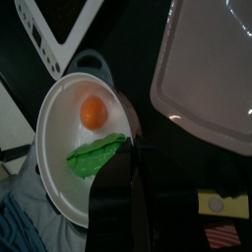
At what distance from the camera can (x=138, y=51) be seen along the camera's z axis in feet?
0.731

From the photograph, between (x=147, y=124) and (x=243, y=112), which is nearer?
(x=243, y=112)

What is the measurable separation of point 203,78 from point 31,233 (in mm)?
619

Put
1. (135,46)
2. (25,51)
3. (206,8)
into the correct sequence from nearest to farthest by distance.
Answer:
(206,8)
(135,46)
(25,51)

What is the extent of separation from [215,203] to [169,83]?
0.139 m

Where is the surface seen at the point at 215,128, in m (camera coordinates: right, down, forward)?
(0.110, 0.003, 0.191)

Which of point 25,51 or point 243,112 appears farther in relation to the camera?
point 25,51

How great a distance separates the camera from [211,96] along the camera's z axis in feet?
0.621

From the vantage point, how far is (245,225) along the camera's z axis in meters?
0.205

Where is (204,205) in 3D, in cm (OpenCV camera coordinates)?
(11.0, 8.5, 21.7)

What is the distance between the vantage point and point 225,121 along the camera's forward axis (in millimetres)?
187

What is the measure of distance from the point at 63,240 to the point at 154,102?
45.9 cm

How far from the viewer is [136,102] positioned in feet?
0.777

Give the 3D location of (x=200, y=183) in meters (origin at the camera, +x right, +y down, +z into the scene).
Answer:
(0.104, 0.062, 0.218)

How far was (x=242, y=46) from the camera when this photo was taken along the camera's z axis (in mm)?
169

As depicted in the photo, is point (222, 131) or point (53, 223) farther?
point (53, 223)

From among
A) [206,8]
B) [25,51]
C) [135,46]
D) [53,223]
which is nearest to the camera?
[206,8]

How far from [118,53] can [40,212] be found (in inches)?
19.34

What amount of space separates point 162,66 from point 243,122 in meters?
0.109

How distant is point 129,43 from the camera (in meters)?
0.226

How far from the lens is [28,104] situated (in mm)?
356

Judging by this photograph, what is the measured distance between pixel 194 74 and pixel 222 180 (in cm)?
11.1

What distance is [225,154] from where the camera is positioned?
0.196 meters
